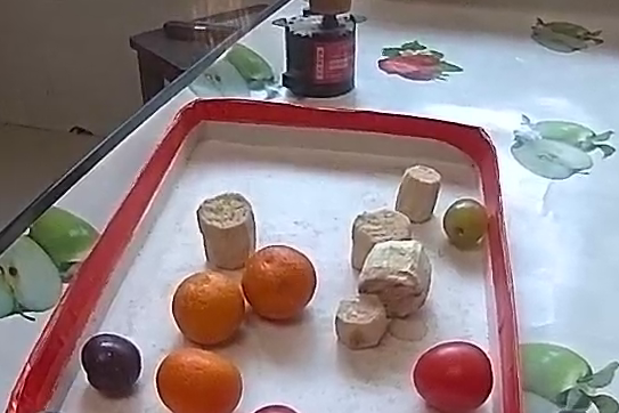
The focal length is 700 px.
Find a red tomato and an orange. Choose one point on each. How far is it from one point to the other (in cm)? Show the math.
Red tomato: at (455, 378), depth ≈ 29.1 cm
Orange: at (202, 388), depth ≈ 27.9 cm
Gap across the image ≈ 10.6 cm
Depth gap = 29.1 - 27.9 = 1.2 cm
Straight-line distance = sqrt(gap across the image^2 + depth gap^2) = sqrt(10.6^2 + 1.2^2) = 10.7 cm
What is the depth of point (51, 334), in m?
0.300
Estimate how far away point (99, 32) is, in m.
1.878
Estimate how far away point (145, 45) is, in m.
1.427
